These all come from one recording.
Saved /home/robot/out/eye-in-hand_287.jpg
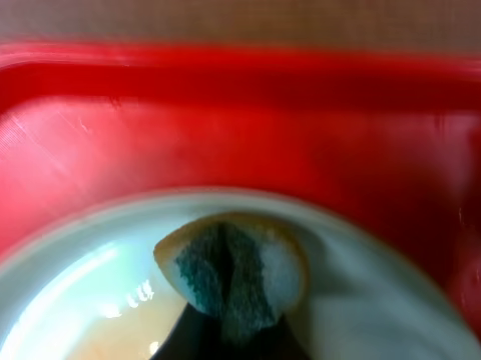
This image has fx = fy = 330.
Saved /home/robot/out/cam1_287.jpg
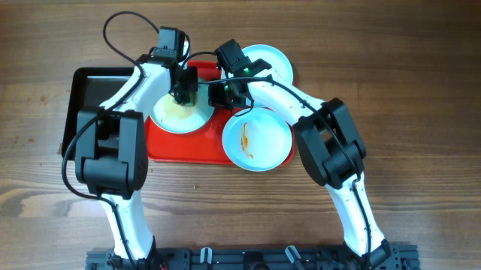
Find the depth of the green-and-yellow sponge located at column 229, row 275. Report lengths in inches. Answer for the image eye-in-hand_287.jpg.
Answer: 3.3 inches
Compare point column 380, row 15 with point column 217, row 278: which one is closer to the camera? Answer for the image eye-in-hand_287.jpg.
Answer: Point column 217, row 278
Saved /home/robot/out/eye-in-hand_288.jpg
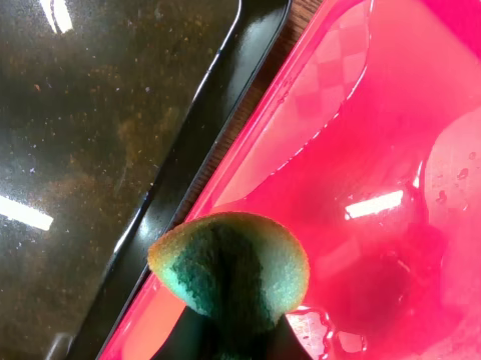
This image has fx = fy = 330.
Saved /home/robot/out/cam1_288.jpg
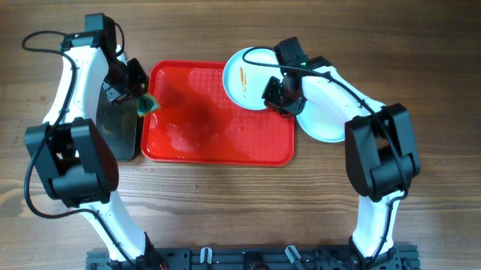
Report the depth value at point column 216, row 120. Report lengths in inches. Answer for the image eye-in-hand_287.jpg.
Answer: 4.4 inches
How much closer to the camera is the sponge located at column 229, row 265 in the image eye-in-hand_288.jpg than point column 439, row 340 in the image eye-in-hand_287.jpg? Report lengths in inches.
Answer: 1.5 inches
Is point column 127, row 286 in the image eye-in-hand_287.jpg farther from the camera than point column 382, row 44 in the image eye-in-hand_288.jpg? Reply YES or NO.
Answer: NO
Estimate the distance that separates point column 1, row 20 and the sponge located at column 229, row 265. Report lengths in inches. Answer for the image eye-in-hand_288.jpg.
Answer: 5.2 inches
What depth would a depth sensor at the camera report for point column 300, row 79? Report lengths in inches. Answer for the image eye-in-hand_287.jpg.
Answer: 4.1 inches
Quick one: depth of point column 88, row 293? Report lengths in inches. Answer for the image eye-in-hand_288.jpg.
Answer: 7.1 inches
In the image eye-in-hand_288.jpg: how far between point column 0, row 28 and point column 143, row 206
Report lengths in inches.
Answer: 3.7 inches
